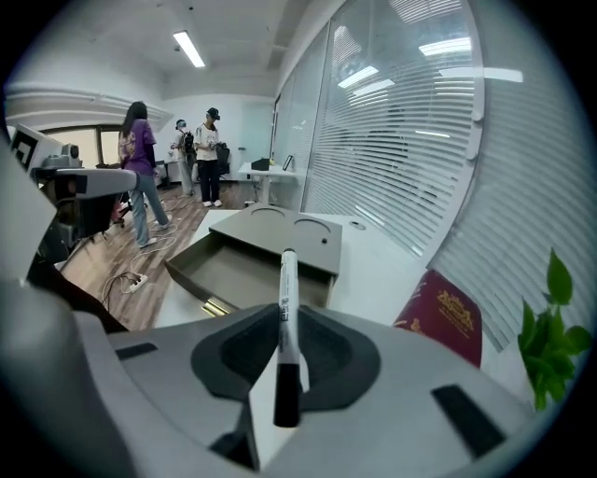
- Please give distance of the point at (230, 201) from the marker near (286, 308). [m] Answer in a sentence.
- Measured point to point, the point at (230, 201) and the marker near (286, 308) are 2.875 m apart.
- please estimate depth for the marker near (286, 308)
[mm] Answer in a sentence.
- Along the camera's viewing axis, the marker near (286, 308) is 108 mm out.
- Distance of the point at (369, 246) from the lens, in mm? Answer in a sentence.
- Relative to the camera, the point at (369, 246) sits at a depth of 378 mm.
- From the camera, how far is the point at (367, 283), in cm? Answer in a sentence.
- From where the picture was taken, the point at (367, 283) is about 24.9 cm away.
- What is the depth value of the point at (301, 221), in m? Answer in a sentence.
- Relative to the camera, the point at (301, 221) sits at a depth of 0.326 m.
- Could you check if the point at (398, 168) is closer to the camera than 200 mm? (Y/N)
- N.
